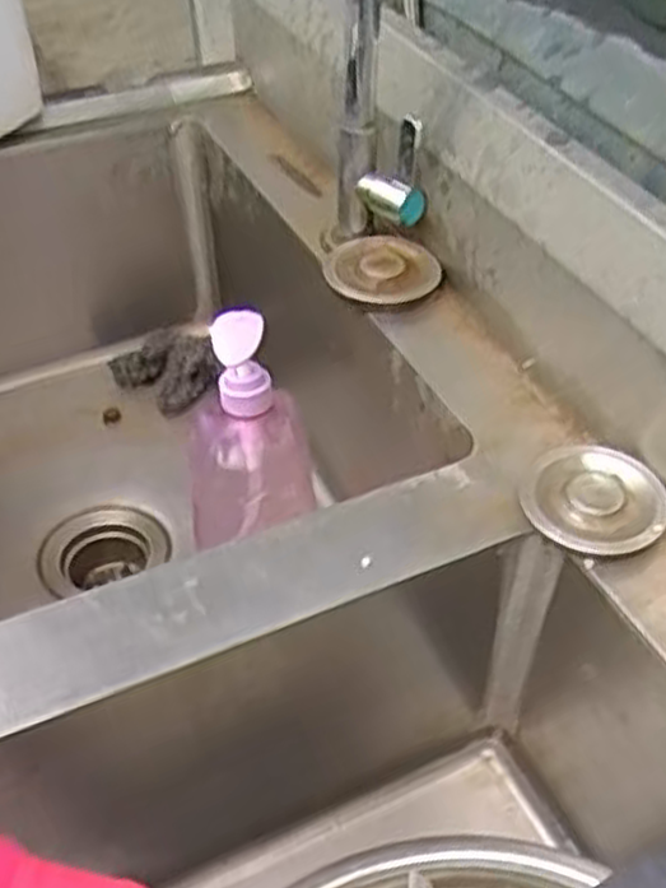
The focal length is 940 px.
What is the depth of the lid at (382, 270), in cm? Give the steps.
Endpoints: (322, 271), (443, 271)
True span ≈ 8.9 cm
Span in pixels = 443 - 322 = 121 px
Depth = focal length · true span / span in pixels = 940 · 8.9 / 121 = 69.1 cm
